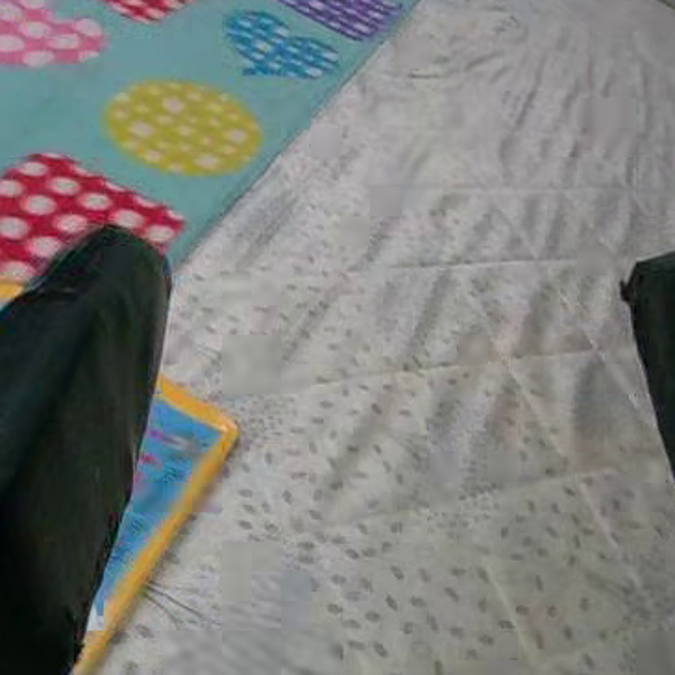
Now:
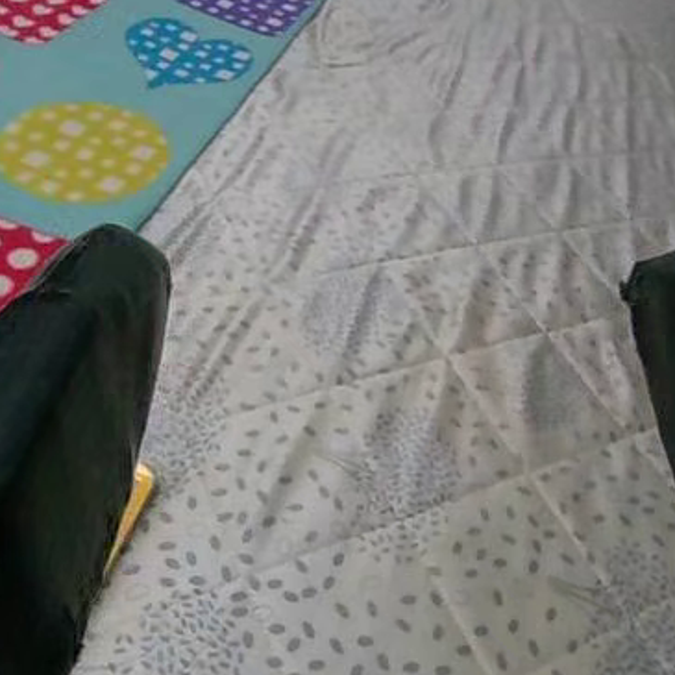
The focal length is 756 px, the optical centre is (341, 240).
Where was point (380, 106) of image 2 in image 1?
[455, 119]
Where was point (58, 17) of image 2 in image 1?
[164, 0]
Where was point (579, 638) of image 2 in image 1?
[610, 630]
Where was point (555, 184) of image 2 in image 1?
[616, 212]
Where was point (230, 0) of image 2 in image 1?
[321, 2]
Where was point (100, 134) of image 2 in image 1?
[199, 113]
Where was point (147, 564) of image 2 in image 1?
[228, 506]
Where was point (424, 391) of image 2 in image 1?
[482, 388]
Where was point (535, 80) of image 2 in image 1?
[602, 112]
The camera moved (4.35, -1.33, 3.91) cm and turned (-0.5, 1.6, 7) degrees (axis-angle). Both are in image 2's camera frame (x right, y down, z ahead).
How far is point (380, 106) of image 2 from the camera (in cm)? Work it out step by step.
Same point in image 1: (455, 119)
Lens distortion: small
Without the rotation = (455, 119) rotated by (0.5, -1.6, -7) degrees = (418, 101)
Shift in x = 418 - 380 = 38 px
Pixels from centre = 418 - 341 = 77 px
Depth = (focal length * move right - pixels from centre * move ahead) / shift = (756 * 4.35 - 77 * 3.91) / 38 = (3288.6 - 301.07) / 38 = 2987.53 / 38 = 78.6 cm
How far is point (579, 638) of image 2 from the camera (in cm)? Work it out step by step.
Same point in image 1: (610, 630)
Lens distortion: small
Without the rotation = (610, 630) rotated by (0.5, -1.6, -7) degrees = (630, 584)
Shift in y = 584 - 638 = -54 px
Pixels from centre = 584 - 240 = 344 px
Depth = (focal length * move down - pixels from centre * move ahead) / shift = (756 * (-1.33) - 344 * 3.91) / (-54) = (-1005.48 - 1345.04) / (-54) = -2350.52 / (-54) = 43.5 cm
